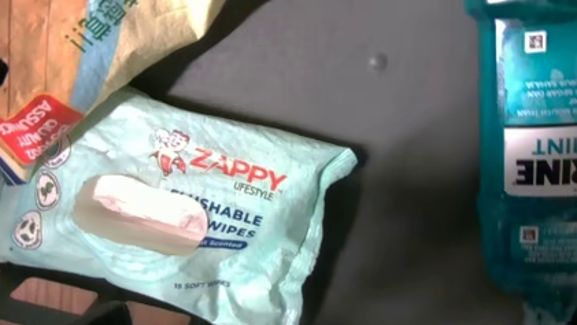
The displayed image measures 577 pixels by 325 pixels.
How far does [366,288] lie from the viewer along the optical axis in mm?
184

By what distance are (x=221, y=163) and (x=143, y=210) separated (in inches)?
1.15

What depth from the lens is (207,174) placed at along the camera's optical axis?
0.496 feet

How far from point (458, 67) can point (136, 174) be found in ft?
0.393

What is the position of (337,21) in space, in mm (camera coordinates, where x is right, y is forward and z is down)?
(18, 161, -51)

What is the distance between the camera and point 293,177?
15.4 cm

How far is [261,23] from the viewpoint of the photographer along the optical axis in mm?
164

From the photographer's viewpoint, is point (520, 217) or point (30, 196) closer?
point (520, 217)

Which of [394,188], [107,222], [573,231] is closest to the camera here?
[573,231]

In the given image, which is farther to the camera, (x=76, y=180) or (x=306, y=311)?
(x=306, y=311)

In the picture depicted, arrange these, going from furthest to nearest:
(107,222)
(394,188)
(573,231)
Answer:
(394,188) > (107,222) > (573,231)

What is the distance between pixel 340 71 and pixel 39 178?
0.356ft

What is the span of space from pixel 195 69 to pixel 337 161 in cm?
6.2

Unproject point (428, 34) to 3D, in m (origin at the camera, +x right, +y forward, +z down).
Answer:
(0.052, 0.159, -0.047)

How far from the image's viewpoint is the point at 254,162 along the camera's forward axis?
15.4 centimetres

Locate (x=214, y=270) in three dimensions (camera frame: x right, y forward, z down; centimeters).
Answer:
(-2.4, 15.3, 3.7)

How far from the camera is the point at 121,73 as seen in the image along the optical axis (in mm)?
142

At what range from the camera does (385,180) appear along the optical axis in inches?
6.82

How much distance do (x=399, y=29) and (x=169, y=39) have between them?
3.12 inches

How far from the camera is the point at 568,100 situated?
11.3cm

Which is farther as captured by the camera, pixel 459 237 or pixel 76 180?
pixel 459 237

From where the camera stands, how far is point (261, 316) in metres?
0.161
